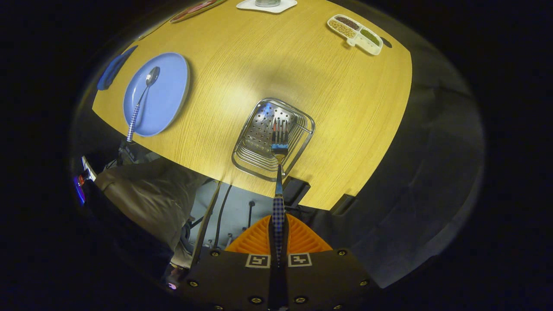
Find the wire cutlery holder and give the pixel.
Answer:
[254,150]

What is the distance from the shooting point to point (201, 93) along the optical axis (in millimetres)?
207

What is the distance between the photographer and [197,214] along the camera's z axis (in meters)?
1.033

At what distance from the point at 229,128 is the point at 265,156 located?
9.1 centimetres

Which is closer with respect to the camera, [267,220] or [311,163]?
[267,220]

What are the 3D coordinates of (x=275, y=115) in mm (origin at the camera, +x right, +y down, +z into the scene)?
(-7, -91, 238)

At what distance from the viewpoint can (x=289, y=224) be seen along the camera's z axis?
11.1 cm

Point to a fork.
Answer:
(279, 142)

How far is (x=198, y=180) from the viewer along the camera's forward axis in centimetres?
54.4

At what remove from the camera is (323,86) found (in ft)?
0.753

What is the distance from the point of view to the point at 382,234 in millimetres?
435

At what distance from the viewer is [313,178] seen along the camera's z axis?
31.2cm

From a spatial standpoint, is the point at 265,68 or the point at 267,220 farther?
the point at 265,68

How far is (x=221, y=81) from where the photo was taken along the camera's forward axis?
20.4cm

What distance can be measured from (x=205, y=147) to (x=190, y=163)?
58mm

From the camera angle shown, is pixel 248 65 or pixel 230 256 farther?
pixel 248 65

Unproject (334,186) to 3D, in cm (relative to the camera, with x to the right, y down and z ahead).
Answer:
(13.7, 7.4, 33.2)

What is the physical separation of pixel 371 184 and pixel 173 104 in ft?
1.909

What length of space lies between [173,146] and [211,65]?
0.204 m
